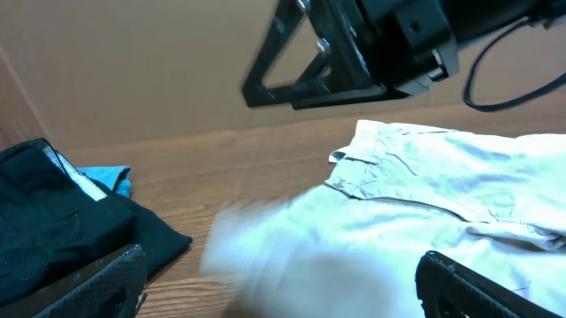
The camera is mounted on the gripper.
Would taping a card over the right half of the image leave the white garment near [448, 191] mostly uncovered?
No
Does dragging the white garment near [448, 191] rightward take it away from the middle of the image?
Yes
